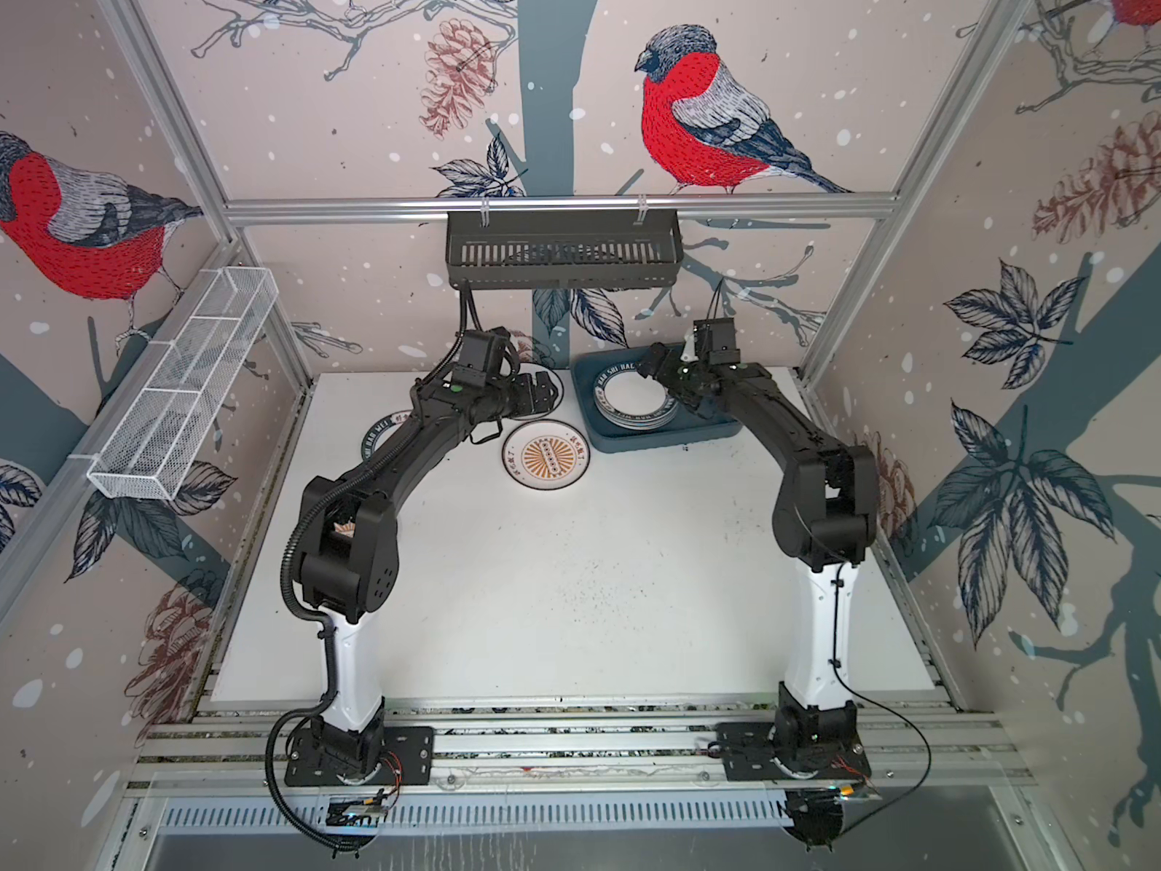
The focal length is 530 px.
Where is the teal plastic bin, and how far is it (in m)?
(687, 427), 1.079 m
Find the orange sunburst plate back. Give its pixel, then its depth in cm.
(540, 454), 107.9 cm
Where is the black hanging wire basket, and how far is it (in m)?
(644, 248), 0.951 m
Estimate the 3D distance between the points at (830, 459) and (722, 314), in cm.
61.4
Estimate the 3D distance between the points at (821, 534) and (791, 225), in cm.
65.5
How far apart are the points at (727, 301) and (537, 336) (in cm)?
41.5
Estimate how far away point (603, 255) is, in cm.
106.7
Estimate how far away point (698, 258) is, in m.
1.054
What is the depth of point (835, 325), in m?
1.143
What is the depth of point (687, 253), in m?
1.045
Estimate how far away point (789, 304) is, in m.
1.133
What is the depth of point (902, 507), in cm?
96.2
